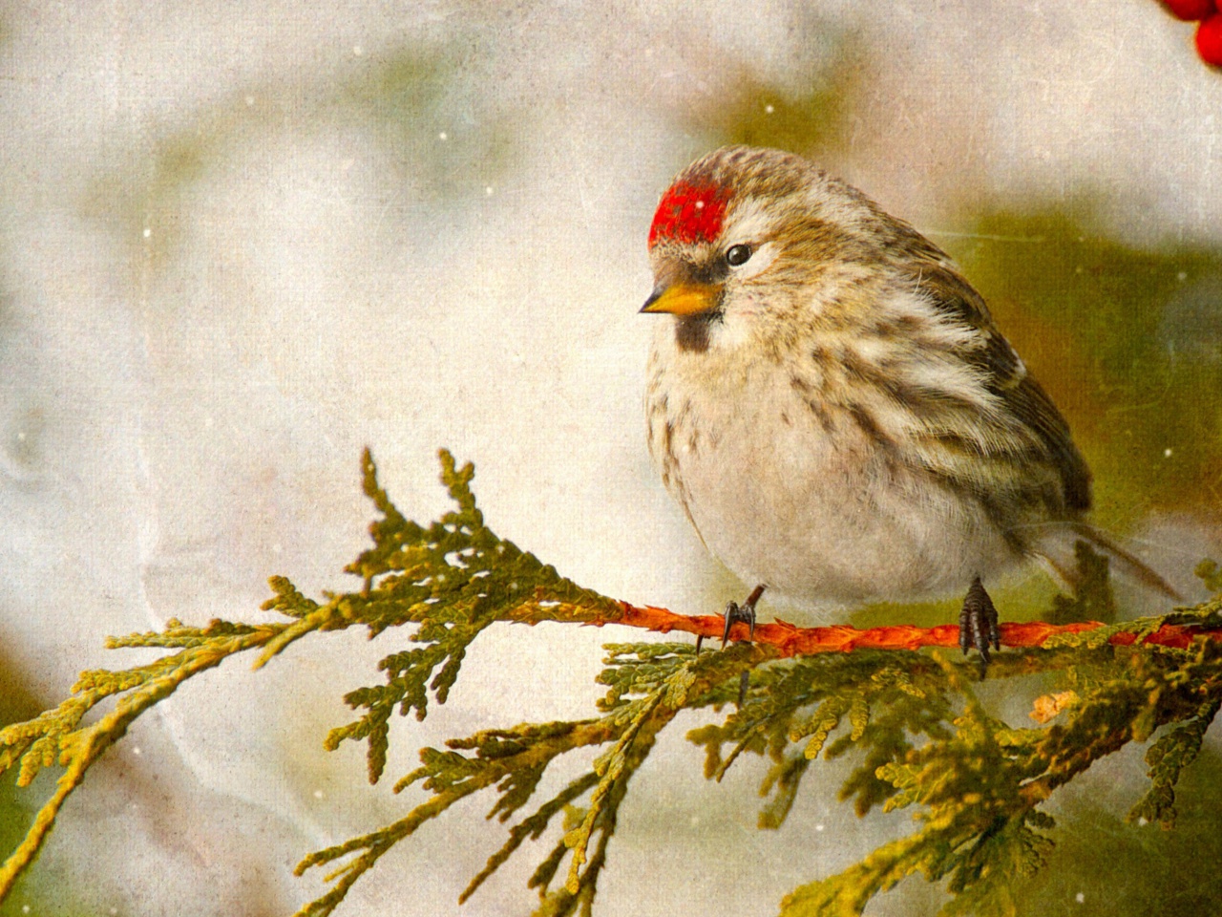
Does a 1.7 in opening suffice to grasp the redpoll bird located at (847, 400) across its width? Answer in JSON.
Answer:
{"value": false}
